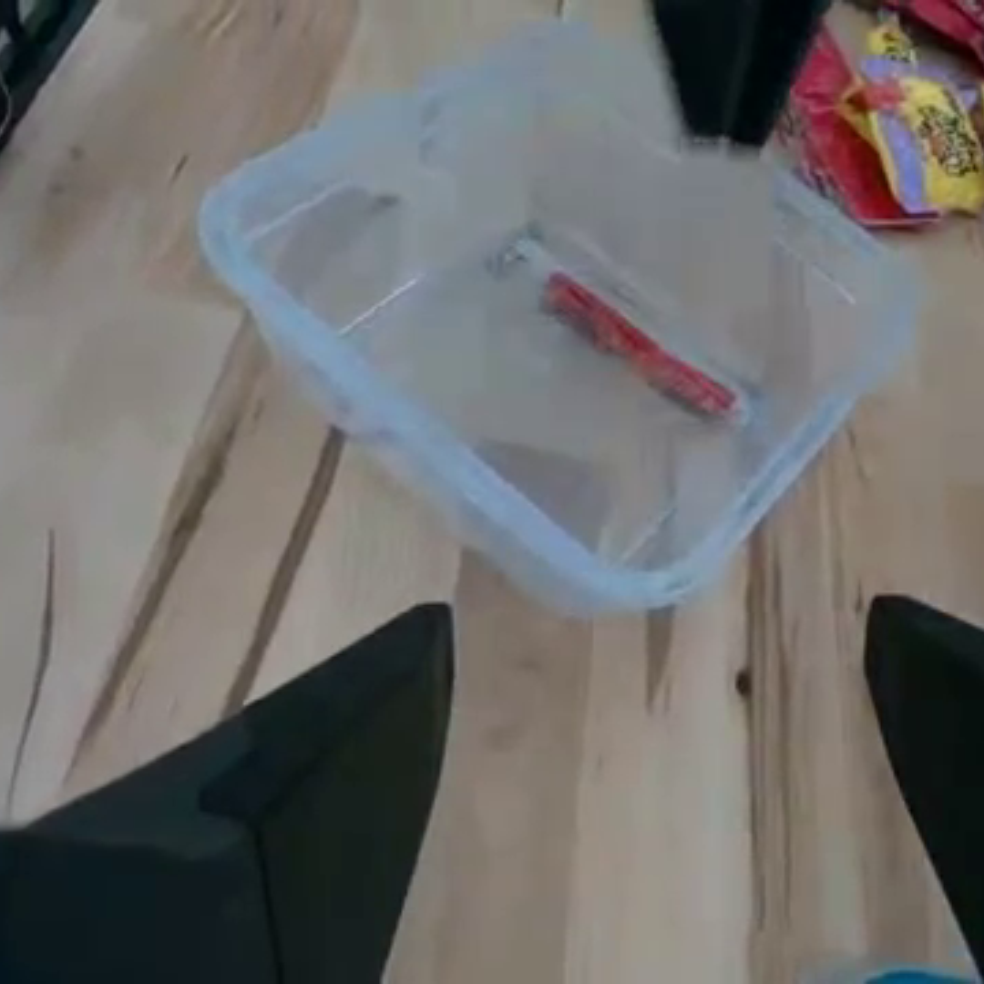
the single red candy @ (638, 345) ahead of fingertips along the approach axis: 23.8 centimetres
